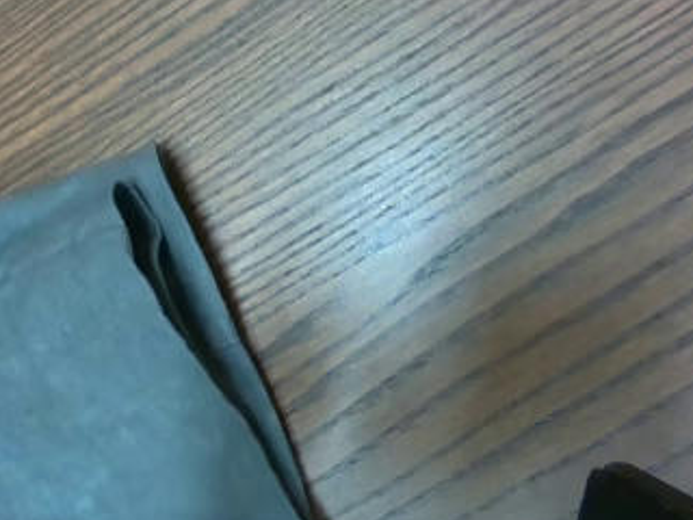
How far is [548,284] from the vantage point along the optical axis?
0.641 ft

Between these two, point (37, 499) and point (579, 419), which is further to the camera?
point (37, 499)

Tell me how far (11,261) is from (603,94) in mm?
182

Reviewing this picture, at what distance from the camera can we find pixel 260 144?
0.677ft

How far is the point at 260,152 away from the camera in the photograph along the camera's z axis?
206mm

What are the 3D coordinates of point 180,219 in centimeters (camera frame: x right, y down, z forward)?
(-5.0, -1.2, 20.5)

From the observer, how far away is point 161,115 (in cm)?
21.1

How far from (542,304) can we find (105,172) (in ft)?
0.437

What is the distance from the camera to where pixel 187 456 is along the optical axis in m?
0.209

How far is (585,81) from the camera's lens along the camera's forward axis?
7.64 inches

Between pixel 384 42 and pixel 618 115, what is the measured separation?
0.213 feet

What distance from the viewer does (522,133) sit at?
196 mm

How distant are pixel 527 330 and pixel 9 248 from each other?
0.525 ft

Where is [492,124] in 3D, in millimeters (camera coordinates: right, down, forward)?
(39, -37, 197)

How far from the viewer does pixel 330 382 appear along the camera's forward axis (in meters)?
0.203

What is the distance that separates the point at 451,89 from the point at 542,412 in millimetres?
90

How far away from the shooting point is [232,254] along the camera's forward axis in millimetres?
208

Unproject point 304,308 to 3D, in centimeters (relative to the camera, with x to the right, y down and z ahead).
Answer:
(-1.3, 1.4, 20.5)

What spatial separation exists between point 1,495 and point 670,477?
197 millimetres

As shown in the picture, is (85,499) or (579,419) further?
(85,499)

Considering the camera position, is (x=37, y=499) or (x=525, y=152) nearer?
(x=525, y=152)
